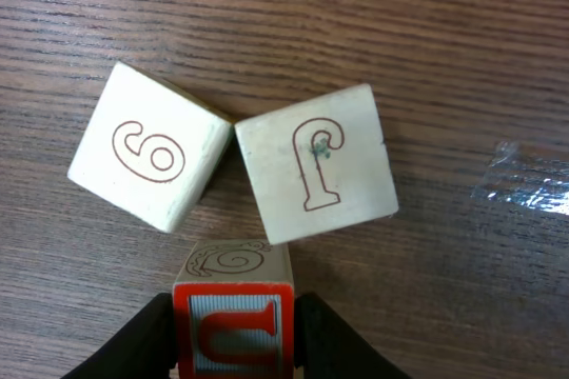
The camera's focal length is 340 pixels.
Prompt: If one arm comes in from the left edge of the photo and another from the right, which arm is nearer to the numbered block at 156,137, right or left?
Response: Left

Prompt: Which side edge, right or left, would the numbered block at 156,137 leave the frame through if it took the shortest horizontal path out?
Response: Left

